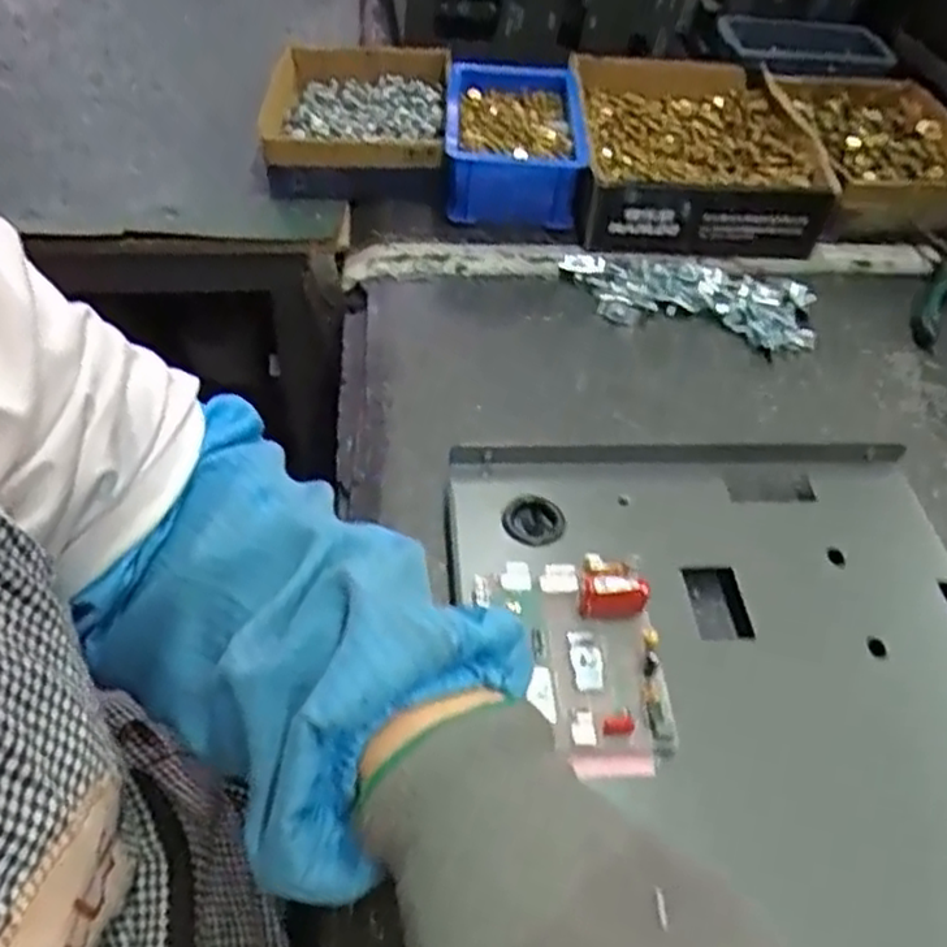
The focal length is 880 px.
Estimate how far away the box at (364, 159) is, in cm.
68.8
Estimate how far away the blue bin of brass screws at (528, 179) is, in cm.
64.4
